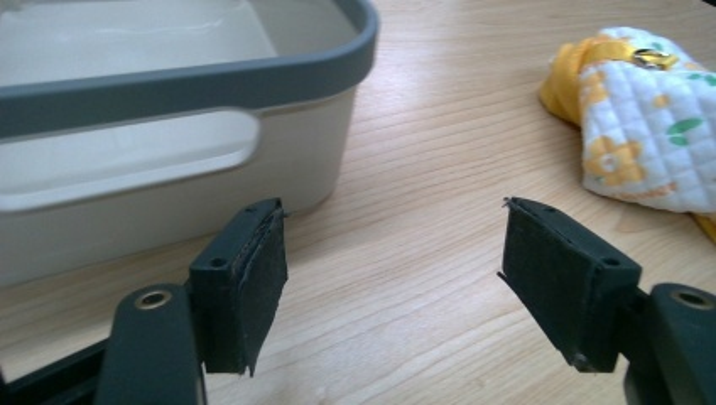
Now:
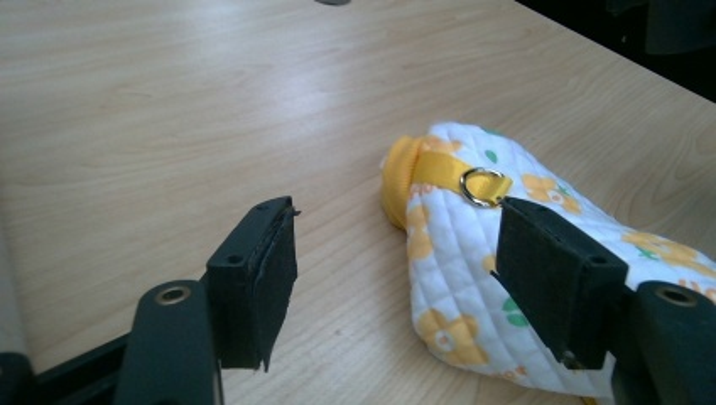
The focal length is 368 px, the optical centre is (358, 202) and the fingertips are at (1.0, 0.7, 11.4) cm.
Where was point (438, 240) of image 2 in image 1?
[613, 90]
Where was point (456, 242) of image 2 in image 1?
[631, 89]
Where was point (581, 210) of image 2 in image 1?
out of view
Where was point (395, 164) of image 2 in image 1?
[565, 58]
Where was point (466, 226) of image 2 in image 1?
[640, 78]
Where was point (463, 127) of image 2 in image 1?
[632, 29]
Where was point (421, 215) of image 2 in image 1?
[596, 78]
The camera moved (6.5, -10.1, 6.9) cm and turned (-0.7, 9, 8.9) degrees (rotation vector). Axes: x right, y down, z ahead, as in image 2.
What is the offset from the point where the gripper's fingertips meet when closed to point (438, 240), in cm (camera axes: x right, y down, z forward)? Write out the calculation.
Same point in image 1: (613, 90)
Lens distortion: small
Without the rotation = (613, 90) rotated by (0.7, -9, -8.9) degrees = (518, 64)
Parallax in y = 64 − 240 = -176 px
Pixels from centre = 64 − 202 = -138 px
Depth = (focal length × move down − pixels from centre × move ahead) / parallax = (368 × (-10.1) − (-138) × 6.9) / (-176) = (-3716.8 − (-952.2)) / (-176) = -2764.6 / (-176) = 15.7 cm
Right of the camera = (x − centre x) × depth / focal length = (438 − 358) × 15.7 / 368 = 3.4 cm
Down from the camera = (y − centre y) × depth / focal length = (240 − 202) × 15.7 / 368 = 1.6 cm
Offset = (right, down, depth) − fingertips = (3.4, 1.6, 15.7) − (1.0, 0.7, 11.4) = (2.4, 0.9, 4.3) cm
Would closing now pinch that exact spot? no
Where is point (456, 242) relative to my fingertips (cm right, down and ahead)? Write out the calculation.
Same point in image 1: (631, 89)
Lens distortion: small
Without the rotation = (631, 89) rotated by (0.7, -9, -8.9) degrees = (533, 61)
Parallax in y = 61 − 242 = -181 px
Pixels from centre = 61 − 202 = -141 px
Depth = (focal length × move down − pixels from centre × move ahead) / parallax = (368 × (-10.1) − (-141) × 6.9) / (-181) = (-3716.8 − (-972.9)) / (-181) = -2743.9 / (-181) = 15.2 cm
Right of the camera = (x − centre x) × depth / focal length = (456 − 358) × 15.2 / 368 = 4.0 cm
Down from the camera = (y − centre y) × depth / focal length = (242 − 202) × 15.2 / 368 = 1.7 cm
Offset = (right, down, depth) − fingertips = (4.0, 1.7, 15.2) − (1.0, 0.7, 11.4) = (3.0, 1.0, 3.8) cm
Would closing now pinch that exact spot? no
